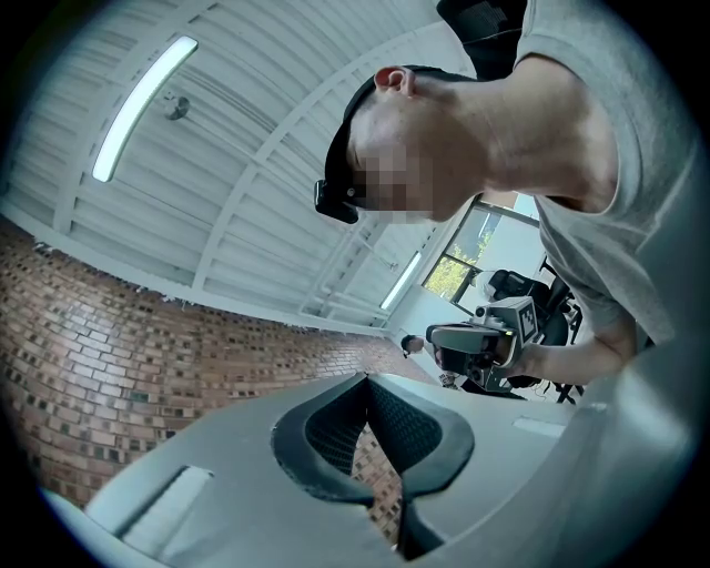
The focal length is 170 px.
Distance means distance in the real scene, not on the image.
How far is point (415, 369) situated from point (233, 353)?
2.81 meters

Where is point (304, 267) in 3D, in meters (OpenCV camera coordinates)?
(-0.744, -0.220, 2.333)

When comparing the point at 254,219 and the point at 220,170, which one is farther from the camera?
the point at 254,219

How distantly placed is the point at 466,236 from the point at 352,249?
2744 mm

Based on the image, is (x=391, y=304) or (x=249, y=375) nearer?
(x=249, y=375)

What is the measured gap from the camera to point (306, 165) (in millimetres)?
1713

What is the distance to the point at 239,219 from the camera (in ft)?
5.16

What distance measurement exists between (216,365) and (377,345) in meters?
2.51

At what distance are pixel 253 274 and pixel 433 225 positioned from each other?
3579 mm

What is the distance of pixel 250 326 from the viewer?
57.95 inches

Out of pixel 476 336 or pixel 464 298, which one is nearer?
pixel 476 336

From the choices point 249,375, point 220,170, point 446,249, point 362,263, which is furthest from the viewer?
point 446,249

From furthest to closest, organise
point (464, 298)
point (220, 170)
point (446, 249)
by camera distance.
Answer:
1. point (446, 249)
2. point (464, 298)
3. point (220, 170)

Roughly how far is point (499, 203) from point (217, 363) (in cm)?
516.6

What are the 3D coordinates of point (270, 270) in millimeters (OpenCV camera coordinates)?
(-1136, -173, 2058)

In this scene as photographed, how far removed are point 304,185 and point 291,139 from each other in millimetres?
566

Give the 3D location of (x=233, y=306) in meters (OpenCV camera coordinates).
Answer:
(-1.321, 0.253, 1.557)

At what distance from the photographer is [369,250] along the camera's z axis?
2.59 metres

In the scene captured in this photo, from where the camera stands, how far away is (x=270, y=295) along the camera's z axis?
2.20 meters

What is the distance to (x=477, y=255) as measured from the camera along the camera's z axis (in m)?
3.10

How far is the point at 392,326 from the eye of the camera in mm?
3728

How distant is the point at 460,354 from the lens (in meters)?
0.23

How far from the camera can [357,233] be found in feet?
8.04
